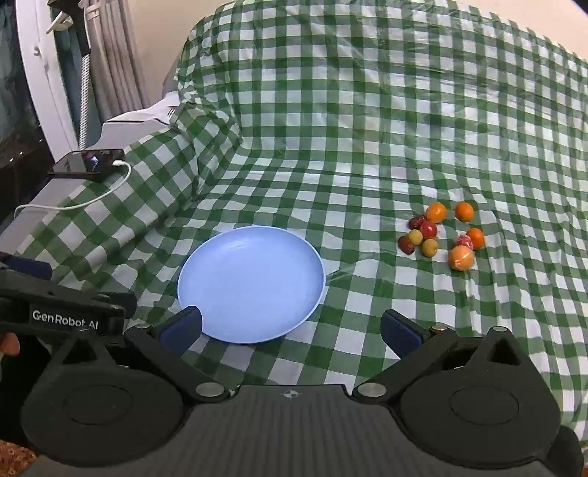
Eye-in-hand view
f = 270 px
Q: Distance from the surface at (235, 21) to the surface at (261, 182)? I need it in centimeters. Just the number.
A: 43.6
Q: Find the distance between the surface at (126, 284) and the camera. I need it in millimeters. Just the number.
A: 318
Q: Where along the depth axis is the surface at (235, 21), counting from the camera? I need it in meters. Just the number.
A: 0.502
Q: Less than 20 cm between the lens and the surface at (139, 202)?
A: no
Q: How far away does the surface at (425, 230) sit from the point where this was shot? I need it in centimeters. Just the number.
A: 40.8
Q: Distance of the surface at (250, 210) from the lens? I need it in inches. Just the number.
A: 19.2
